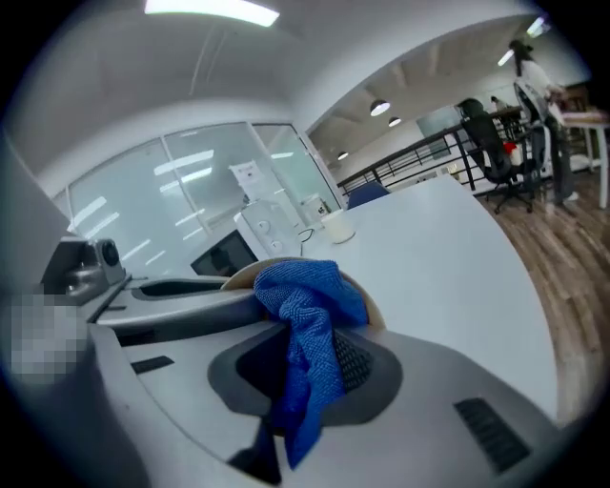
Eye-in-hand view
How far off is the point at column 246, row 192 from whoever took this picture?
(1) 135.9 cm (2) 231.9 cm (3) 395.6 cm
(1) 135.9 cm
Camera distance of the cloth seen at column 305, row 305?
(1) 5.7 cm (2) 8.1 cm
(2) 8.1 cm
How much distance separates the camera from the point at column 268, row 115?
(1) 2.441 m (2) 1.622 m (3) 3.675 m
(2) 1.622 m
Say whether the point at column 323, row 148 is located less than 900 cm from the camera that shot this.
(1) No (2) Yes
(2) Yes
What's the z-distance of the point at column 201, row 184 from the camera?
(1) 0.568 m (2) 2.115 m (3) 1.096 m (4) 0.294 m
(3) 1.096 m
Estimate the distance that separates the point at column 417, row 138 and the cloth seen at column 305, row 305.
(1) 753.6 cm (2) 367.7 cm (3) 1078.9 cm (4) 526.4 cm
(4) 526.4 cm
